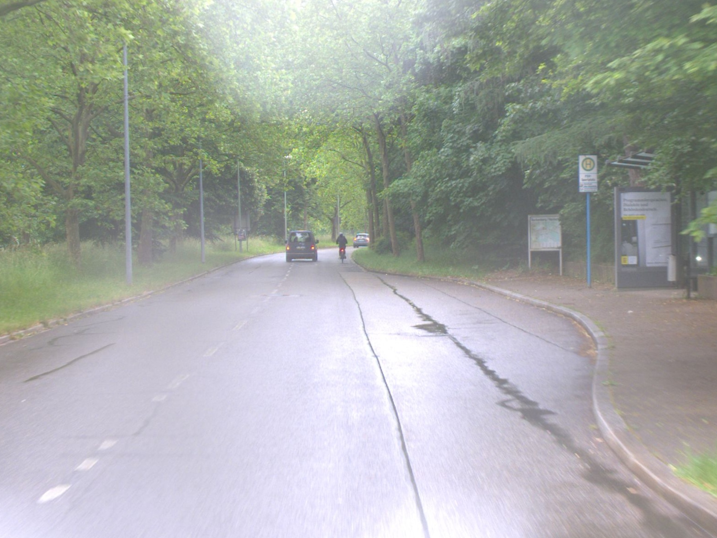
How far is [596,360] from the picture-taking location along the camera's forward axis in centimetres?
1973

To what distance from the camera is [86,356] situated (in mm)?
20956

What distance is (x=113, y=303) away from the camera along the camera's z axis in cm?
3584

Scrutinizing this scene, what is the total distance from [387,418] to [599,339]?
9720 mm

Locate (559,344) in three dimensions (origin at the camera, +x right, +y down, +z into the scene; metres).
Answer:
(2.83, 1.06, 22.29)

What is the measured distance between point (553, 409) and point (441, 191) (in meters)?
45.7

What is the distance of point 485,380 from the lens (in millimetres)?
17520

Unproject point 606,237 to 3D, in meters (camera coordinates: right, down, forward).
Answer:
(6.80, -0.86, 43.36)

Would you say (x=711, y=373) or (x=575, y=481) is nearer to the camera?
(x=575, y=481)

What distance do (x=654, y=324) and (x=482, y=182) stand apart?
2735 cm

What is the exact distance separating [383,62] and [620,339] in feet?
142

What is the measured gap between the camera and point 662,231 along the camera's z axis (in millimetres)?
36359

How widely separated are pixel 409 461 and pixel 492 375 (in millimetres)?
6747

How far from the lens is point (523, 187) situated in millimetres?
49873

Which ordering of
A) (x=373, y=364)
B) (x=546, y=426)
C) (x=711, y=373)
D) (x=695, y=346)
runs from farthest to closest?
1. (x=695, y=346)
2. (x=373, y=364)
3. (x=711, y=373)
4. (x=546, y=426)

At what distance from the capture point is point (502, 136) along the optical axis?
172 ft

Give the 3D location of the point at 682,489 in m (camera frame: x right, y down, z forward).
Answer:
(1.90, 1.29, 9.30)

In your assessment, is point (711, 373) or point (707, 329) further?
point (707, 329)

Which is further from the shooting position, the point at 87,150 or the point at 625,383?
the point at 87,150

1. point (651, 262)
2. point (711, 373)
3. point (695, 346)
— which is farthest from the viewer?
point (651, 262)

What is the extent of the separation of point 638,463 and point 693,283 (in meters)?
26.8

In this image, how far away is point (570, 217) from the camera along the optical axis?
49417 mm

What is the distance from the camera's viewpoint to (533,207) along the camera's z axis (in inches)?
2021
